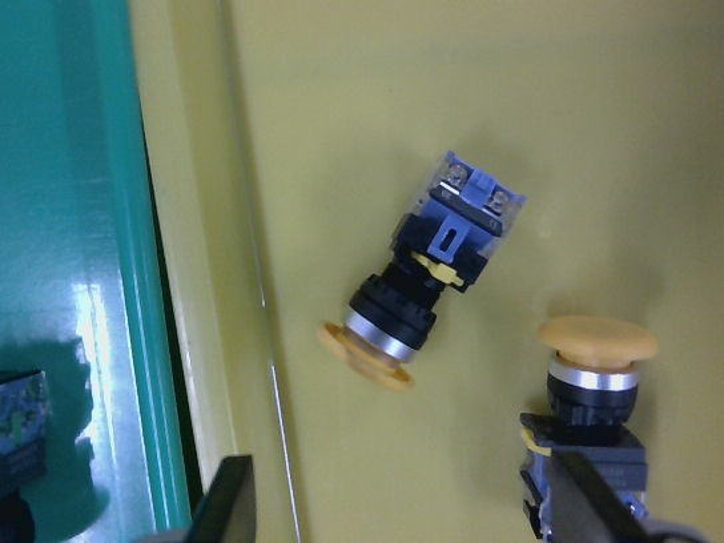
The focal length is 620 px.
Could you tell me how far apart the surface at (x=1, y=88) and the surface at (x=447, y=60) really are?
~164 mm
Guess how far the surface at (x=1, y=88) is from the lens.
Somewhere near 223 mm.
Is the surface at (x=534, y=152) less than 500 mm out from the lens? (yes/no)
yes
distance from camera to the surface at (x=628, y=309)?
About 234 mm from the camera.
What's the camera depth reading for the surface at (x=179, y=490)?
Depth: 213 mm.
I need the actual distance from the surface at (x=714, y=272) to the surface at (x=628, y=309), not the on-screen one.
Around 34 mm.
